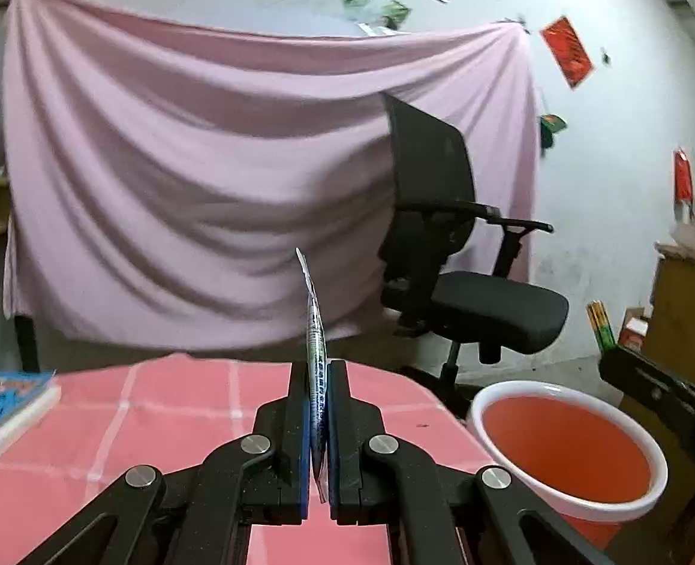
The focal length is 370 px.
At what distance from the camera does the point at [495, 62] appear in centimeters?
114.9
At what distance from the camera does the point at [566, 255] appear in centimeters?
154.4
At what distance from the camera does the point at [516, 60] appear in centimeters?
115.6
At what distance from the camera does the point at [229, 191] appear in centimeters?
93.6
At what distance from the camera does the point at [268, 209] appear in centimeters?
98.8
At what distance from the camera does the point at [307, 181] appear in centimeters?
101.9
